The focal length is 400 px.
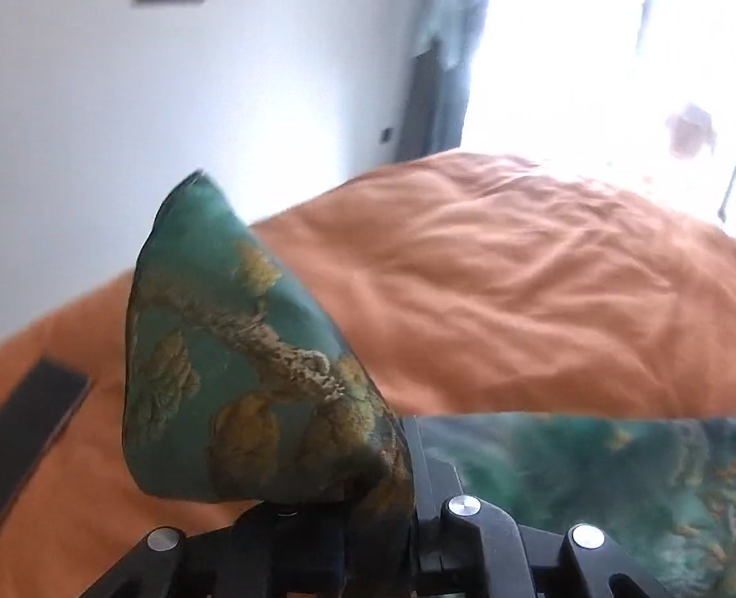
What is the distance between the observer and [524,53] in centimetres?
210.3

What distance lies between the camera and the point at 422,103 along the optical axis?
7.260 ft

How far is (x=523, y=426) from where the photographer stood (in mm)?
252

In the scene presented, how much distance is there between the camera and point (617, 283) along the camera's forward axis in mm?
535

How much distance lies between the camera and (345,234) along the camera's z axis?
0.528m

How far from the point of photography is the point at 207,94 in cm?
124.4

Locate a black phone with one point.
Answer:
(18, 441)

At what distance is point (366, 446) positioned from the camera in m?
0.073

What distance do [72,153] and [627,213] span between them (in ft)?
5.161

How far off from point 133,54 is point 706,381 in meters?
1.561

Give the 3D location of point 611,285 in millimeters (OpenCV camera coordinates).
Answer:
(361, -25, 527)

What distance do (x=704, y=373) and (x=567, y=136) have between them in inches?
90.49

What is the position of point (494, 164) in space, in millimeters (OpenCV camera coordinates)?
(324, -351, 977)

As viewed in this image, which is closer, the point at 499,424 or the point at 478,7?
the point at 499,424

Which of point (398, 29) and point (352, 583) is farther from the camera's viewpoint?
point (398, 29)

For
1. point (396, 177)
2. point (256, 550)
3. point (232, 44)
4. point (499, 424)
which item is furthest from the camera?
point (232, 44)

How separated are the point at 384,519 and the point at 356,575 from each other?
0.053ft

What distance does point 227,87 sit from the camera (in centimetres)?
129.5
